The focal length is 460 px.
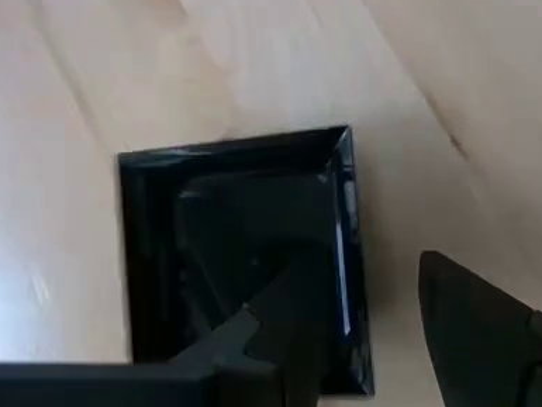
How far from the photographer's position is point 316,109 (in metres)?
0.126

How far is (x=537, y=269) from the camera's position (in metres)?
0.106

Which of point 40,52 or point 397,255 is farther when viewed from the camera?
point 40,52

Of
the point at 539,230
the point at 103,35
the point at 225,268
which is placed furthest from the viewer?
the point at 103,35

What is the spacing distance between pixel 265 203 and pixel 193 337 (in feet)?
0.138

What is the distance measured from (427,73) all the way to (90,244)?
11.3cm

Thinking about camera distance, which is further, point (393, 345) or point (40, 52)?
point (40, 52)

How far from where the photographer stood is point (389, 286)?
4.67 inches

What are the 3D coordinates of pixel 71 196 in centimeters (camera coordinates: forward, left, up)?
(15.3, 6.2, 0.2)

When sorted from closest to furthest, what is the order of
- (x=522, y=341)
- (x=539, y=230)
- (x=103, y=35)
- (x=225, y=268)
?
(x=522, y=341) → (x=539, y=230) → (x=225, y=268) → (x=103, y=35)

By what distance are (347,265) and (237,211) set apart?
0.033 metres

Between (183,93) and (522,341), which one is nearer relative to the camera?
(522,341)

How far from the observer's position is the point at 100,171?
0.492ft

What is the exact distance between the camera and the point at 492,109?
110 millimetres

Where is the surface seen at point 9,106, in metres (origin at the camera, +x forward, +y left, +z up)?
(0.162, 0.085, 0.032)

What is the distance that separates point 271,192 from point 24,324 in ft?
0.316

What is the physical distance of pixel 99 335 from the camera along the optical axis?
149 millimetres

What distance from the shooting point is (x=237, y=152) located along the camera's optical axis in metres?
0.120

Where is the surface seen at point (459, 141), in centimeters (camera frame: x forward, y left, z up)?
(11.3, -4.9, 1.6)

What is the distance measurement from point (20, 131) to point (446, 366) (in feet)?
0.486

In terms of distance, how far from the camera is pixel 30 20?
16.0 centimetres

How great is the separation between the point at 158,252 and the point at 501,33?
109 millimetres

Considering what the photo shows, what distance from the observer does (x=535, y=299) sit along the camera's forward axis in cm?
10.6
